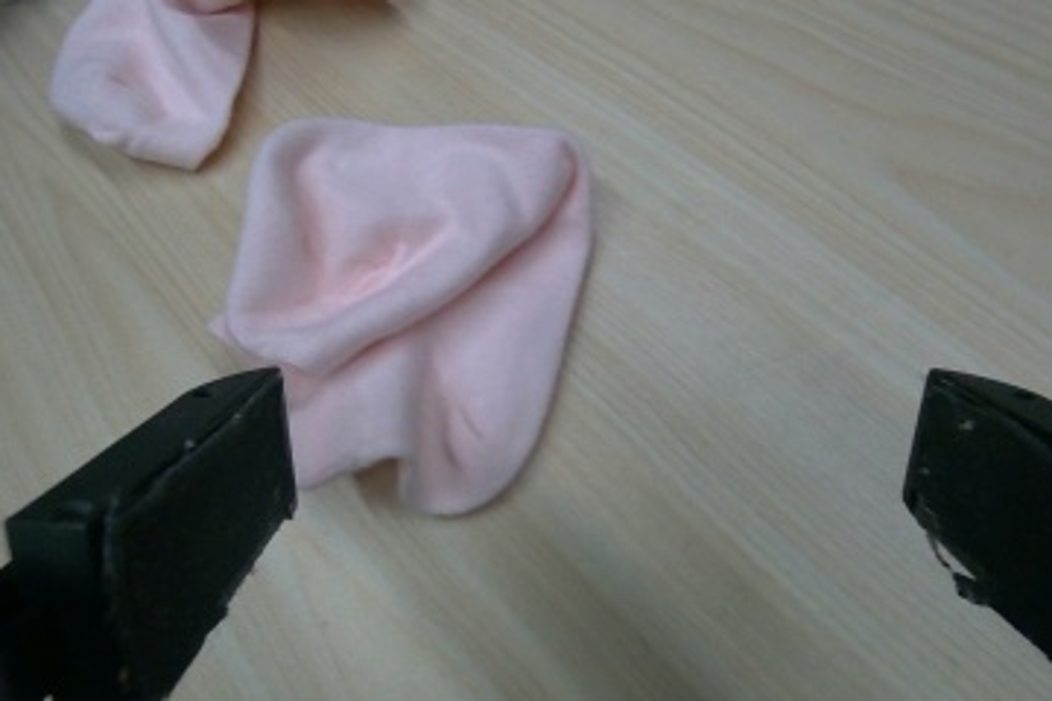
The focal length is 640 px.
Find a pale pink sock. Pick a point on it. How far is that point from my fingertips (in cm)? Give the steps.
Where the fingertips would meet: at (592, 398), depth ≈ 11.2 cm
Pale pink sock: at (416, 243), depth ≈ 17.6 cm
Forward = object depth − fingertip depth = 17.6 − 11.2 = 6.4 cm
Right of the fingertips ≈ -4.4 cm
Down from the fingertips ≈ -3.8 cm
Distance = √(forward² + right² + down²) = √(6.4² + (-4.4)² + (-3.8)²) = 8.6 cm
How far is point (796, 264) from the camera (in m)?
0.162
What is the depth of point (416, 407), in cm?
15.6
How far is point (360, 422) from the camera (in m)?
0.154
